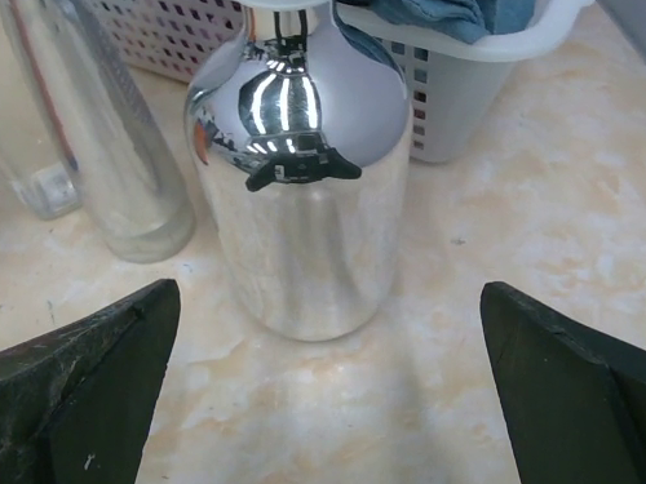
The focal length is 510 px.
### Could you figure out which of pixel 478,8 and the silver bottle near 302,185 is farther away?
Pixel 478,8.

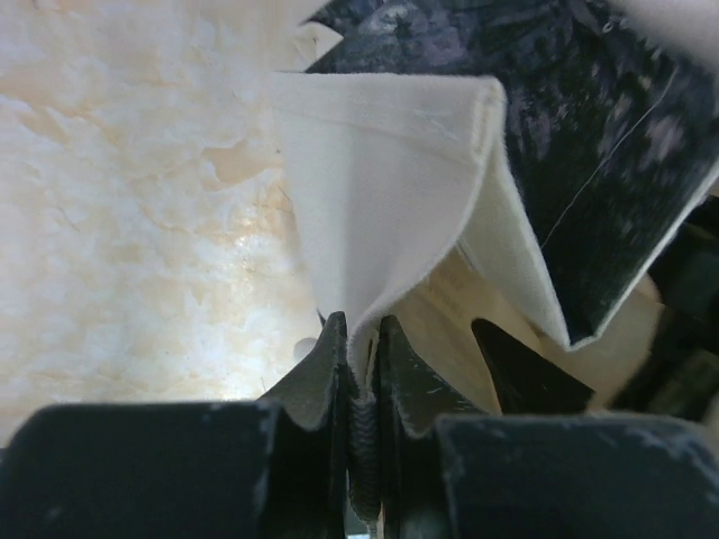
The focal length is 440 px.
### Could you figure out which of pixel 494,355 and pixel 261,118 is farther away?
Pixel 261,118.

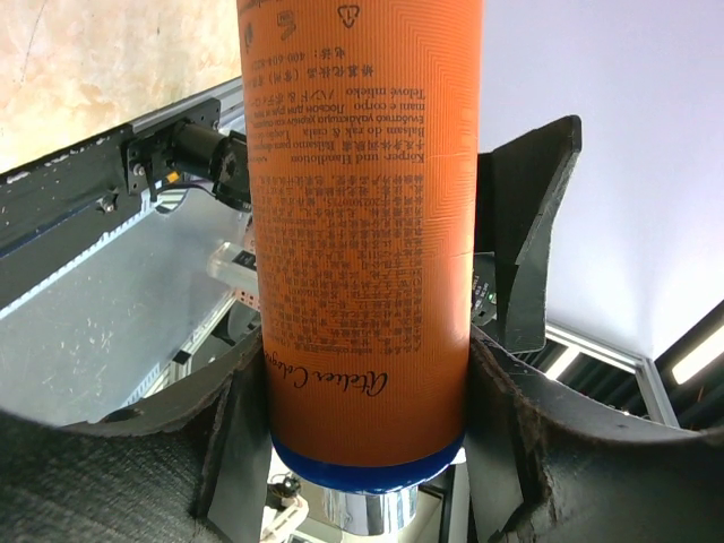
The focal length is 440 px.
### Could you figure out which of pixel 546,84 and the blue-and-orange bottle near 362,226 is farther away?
Pixel 546,84.

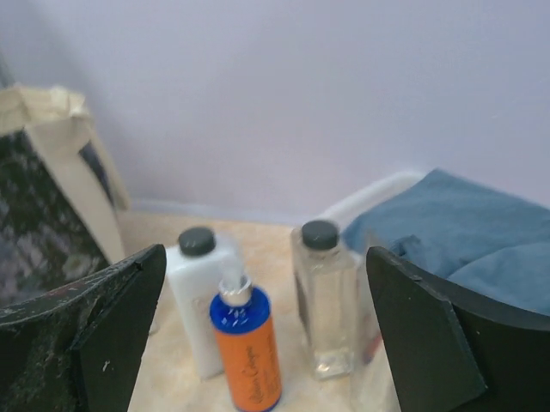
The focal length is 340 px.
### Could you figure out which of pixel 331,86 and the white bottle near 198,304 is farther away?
Pixel 331,86.

